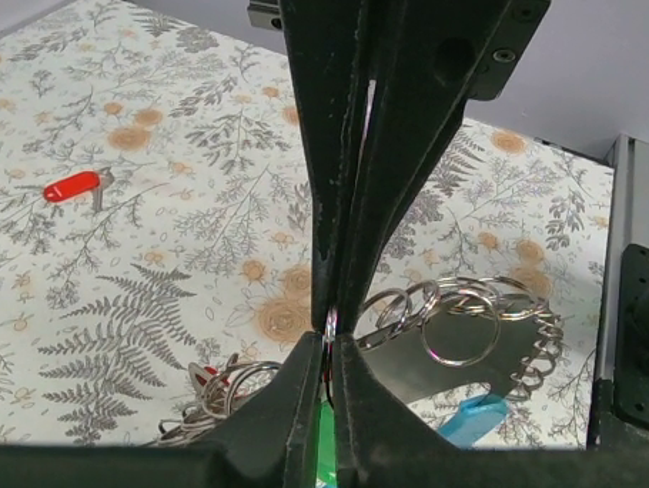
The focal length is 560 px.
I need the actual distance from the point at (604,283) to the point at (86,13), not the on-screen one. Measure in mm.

690

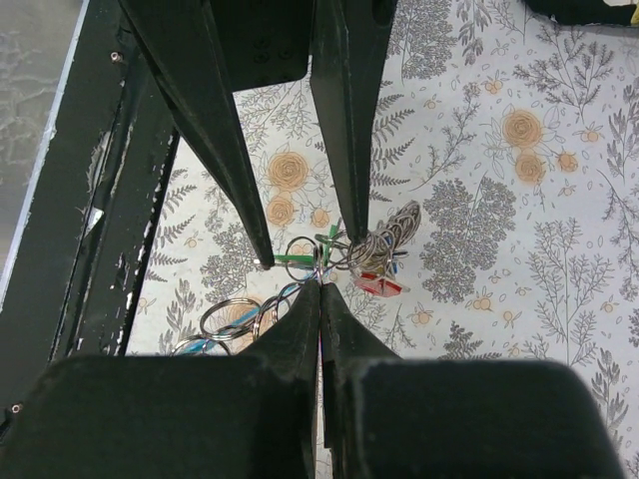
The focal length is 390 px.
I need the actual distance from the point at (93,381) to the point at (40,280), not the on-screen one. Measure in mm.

422

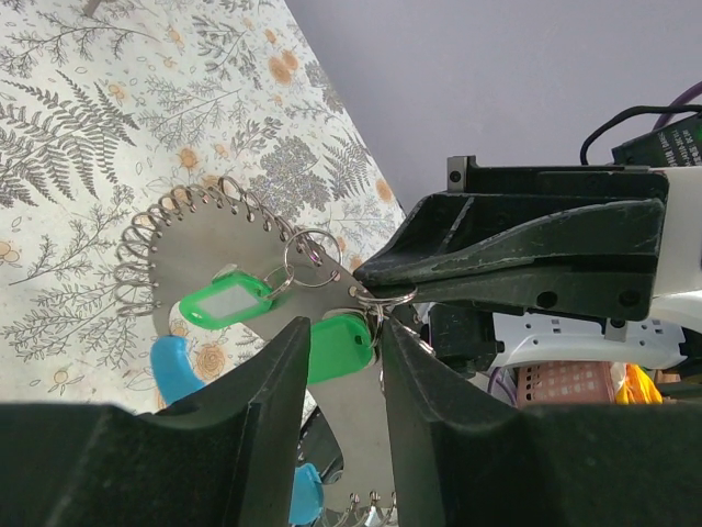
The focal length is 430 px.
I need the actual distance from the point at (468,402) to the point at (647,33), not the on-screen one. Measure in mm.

678

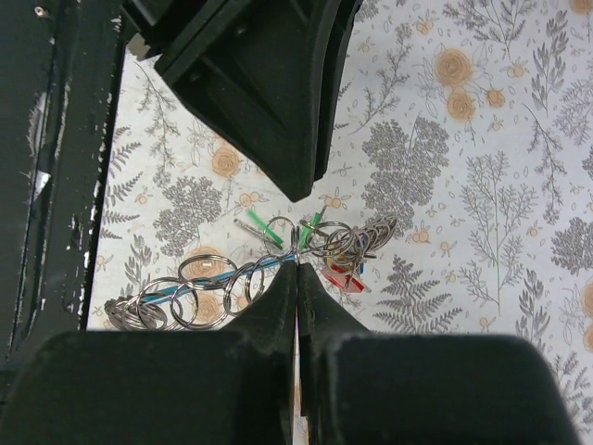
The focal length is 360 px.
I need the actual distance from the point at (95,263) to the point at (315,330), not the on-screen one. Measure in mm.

346

